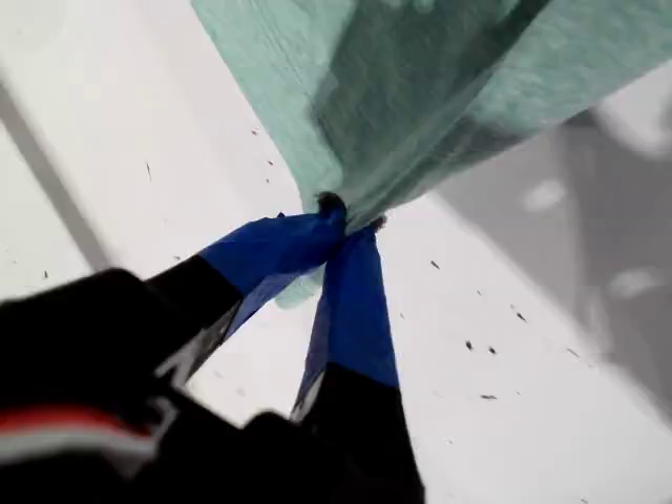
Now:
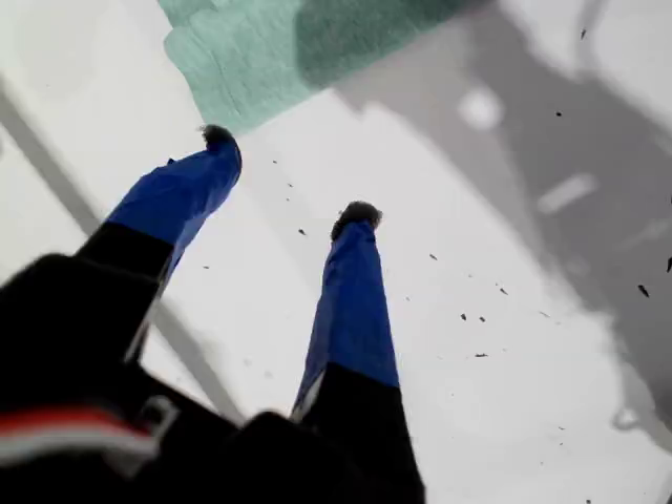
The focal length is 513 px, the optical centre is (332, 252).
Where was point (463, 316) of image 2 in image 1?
[469, 344]
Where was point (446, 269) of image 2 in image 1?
[452, 285]
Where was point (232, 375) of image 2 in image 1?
[209, 387]
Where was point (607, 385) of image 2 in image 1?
[645, 450]
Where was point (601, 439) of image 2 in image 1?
out of view
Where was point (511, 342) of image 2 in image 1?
[527, 384]
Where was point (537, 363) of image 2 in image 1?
[557, 413]
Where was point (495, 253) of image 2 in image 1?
[513, 269]
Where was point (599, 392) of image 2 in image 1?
[633, 457]
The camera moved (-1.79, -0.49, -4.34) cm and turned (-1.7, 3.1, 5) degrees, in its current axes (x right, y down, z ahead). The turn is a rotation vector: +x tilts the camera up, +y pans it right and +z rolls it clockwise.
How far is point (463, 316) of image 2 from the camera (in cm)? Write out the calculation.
In image 1: (469, 344)
Lens distortion: small
Corrected for the turn = (469, 344) rotated by (1.7, -3.1, -5) degrees = (446, 316)
Shift in x = 446 - 463 = -17 px
Pixels from centre = 446 - 332 = 114 px
Depth = (focal length · move right - pixels from centre · move ahead) / shift = (513 · (-1.79) - 114 · (-4.34)) / (-17) = (-918.27 - (-494.76)) / (-17) = -423.51 / (-17) = 24.9 cm
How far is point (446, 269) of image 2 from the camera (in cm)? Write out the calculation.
In image 1: (452, 285)
Lens distortion: small
Corrected for the turn = (452, 285) rotated by (1.7, -3.1, -5) degrees = (425, 260)
Shift in x = 425 - 446 = -21 px
Pixels from centre = 425 - 332 = 93 px
Depth = (focal length · move right - pixels from centre · move ahead) / shift = (513 · (-1.79) - 93 · (-4.34)) / (-21) = (-918.27 - (-403.62)) / (-21) = -514.65 / (-21) = 24.5 cm
